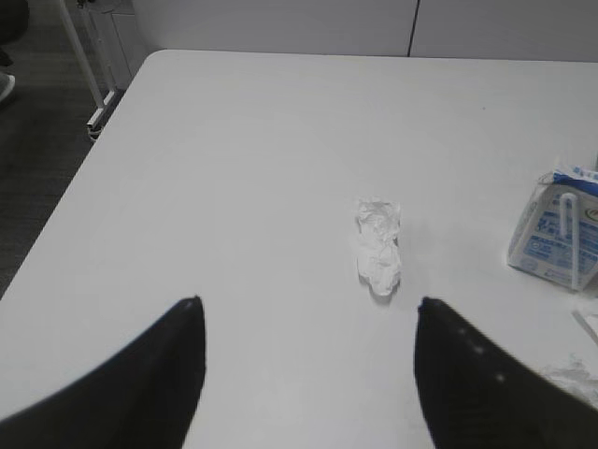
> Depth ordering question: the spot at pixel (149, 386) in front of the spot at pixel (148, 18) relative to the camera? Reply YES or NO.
YES
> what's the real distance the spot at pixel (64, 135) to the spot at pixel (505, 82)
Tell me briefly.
Somewhere around 1486 millimeters.
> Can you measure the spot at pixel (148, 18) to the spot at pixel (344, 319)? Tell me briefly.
~542 millimeters
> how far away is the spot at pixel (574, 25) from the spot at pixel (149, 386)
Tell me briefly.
I get 764 millimeters.
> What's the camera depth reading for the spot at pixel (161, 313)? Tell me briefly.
That's 401 millimeters.
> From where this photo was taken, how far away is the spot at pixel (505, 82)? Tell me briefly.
Roughly 655 millimeters from the viewpoint.
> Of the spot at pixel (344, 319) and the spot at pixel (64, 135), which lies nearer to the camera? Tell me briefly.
Pretty sure it's the spot at pixel (344, 319).
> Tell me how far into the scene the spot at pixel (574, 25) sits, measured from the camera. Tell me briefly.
654 millimeters or so.
